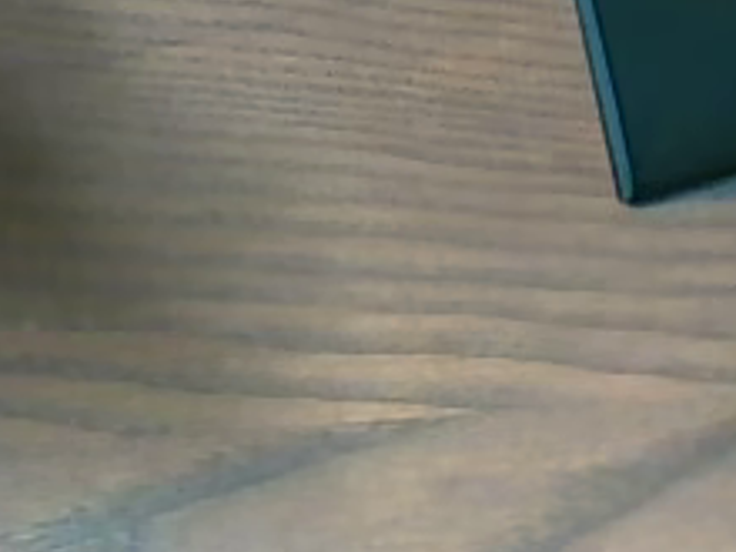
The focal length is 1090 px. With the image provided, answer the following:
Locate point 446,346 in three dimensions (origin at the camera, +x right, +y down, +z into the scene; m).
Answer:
(0.016, 0.015, 0.243)

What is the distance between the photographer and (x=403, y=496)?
0.23m

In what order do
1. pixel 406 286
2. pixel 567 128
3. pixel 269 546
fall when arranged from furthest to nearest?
pixel 567 128
pixel 406 286
pixel 269 546

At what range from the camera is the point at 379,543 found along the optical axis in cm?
22.8

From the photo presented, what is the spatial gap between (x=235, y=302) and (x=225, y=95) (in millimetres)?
44

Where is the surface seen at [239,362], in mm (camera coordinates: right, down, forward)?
(-27, 17, 218)

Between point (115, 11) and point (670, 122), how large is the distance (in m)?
0.12

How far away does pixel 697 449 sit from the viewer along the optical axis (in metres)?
0.27

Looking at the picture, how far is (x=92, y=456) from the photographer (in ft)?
0.66

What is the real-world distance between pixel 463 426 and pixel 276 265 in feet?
0.18

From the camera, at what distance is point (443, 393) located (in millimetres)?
241

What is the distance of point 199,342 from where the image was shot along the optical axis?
0.704 ft

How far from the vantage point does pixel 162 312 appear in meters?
0.21

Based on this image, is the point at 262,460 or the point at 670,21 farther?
the point at 670,21

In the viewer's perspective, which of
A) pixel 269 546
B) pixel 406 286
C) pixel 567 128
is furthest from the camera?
pixel 567 128

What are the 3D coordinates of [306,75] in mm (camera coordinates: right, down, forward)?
(-14, -43, 236)

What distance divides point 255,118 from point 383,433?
0.07 meters

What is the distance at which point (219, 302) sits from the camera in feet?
0.71

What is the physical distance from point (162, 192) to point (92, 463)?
0.06 meters

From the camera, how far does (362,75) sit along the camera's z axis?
24.3 centimetres

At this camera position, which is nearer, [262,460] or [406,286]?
[262,460]

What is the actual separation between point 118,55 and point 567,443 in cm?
13.1
